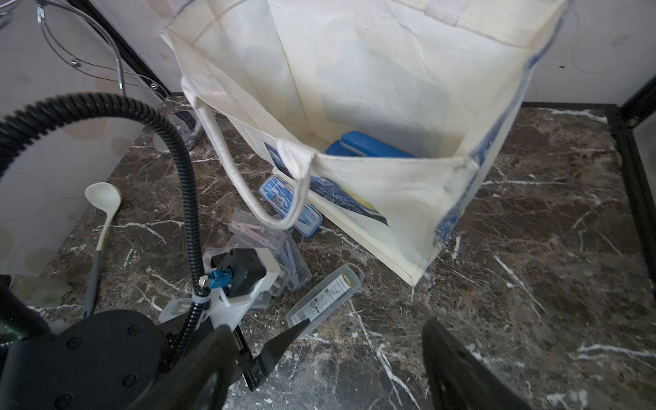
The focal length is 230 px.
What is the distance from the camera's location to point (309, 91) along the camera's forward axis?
40.8 centimetres

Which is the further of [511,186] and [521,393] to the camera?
[511,186]

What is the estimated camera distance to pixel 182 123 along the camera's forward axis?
0.64 meters

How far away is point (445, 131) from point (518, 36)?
125 mm

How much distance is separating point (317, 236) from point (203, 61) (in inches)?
11.66

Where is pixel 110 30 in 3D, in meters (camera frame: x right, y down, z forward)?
(-0.587, -0.435, 0.618)

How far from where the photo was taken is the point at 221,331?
0.289ft

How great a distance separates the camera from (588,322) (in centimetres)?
30.1

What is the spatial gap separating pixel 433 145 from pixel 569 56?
0.33 m

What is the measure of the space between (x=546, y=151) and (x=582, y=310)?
248 millimetres

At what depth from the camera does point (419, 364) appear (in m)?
0.32

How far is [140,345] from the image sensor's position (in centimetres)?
14.9

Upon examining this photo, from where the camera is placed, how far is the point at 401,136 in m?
0.38

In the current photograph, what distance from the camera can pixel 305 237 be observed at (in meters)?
0.43

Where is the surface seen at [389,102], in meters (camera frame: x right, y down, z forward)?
(0.096, -0.144, 0.350)

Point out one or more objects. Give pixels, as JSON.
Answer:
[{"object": "white rope handle", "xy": [233, 173]}, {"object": "blue case", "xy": [373, 145]}]

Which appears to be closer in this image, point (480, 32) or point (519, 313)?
point (480, 32)

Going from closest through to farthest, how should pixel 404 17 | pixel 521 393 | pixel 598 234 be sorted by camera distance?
pixel 404 17 → pixel 521 393 → pixel 598 234
